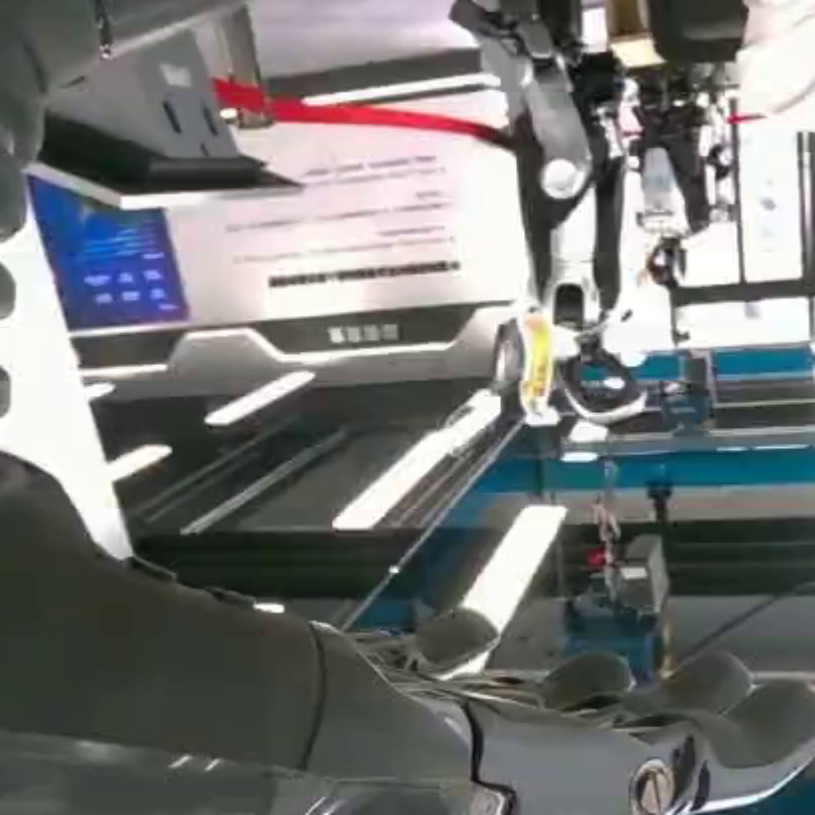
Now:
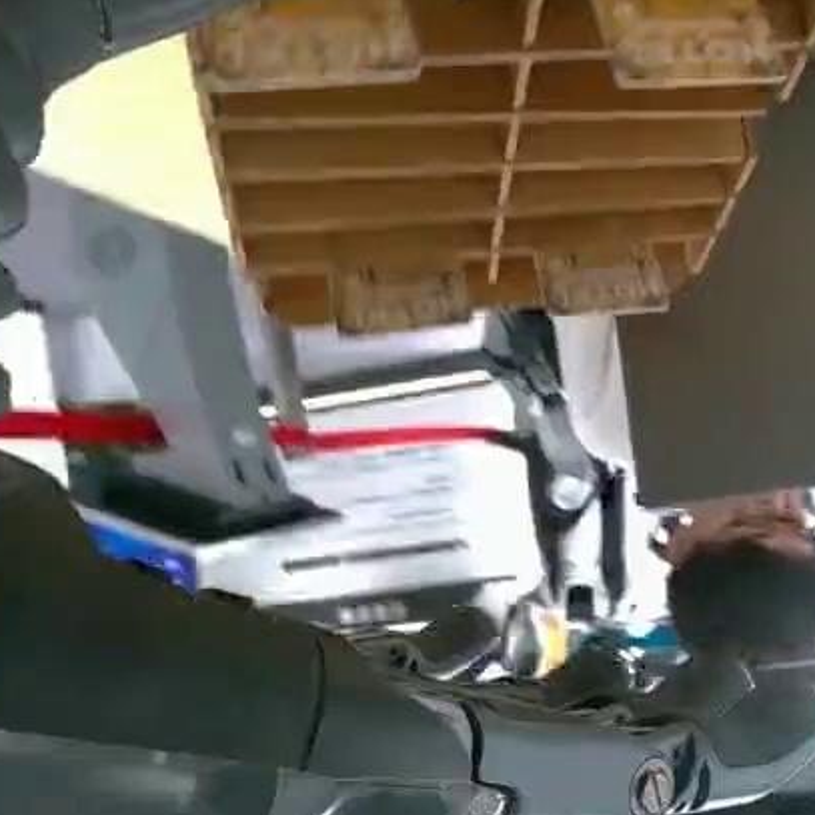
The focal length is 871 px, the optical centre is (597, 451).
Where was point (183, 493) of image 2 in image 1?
[102, 137]
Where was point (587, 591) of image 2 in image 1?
[578, 291]
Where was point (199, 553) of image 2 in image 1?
[127, 202]
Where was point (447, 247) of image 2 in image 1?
out of view
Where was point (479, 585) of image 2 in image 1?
[472, 309]
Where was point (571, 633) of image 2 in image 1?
[559, 340]
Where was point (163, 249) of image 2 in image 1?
out of view
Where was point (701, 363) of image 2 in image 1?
out of view
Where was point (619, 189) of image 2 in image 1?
out of view
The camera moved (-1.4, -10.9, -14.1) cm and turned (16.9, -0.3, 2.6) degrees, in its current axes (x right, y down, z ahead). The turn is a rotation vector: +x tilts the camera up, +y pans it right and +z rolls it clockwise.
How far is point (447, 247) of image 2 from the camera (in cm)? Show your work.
In image 1: out of view, so can't triangulate
Estimated depth ≈ 36.6 cm
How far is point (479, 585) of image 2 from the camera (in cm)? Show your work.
In image 1: (472, 309)
Lens distortion: small
With the camera's turn undone = (472, 309) rotated by (-16.9, 0.3, -2.6) degrees = (477, 573)
Disparity in y = 573 − 585 = -12 px
Pixels from centre = 573 − 451 = 122 px
Depth = (focal length × move down − pixels from centre × move ahead) / disparity = (871 × (-10.9) − 122 × (-14.1)) / (-12) = (-9493.9 − (-1720.2)) / (-12) = -7773.7 / (-12) = 647.8 cm
